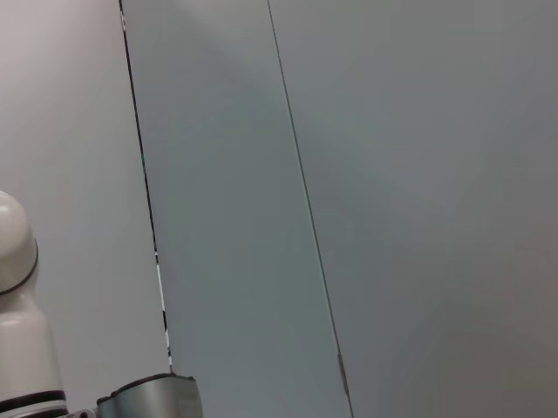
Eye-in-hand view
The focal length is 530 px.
### Between the surface at (448,264) and the surface at (241,368), which is at greater depth?
the surface at (241,368)

### Which one is more in the foreground, the surface at (436,285) or the surface at (350,274)?
the surface at (436,285)

### Depth comparison between the surface at (432,265) and the surface at (229,184): which is farther?
the surface at (229,184)

### Please tell me the depth of the surface at (465,251) as seen from the camera. Measure in mm.
approx. 514mm

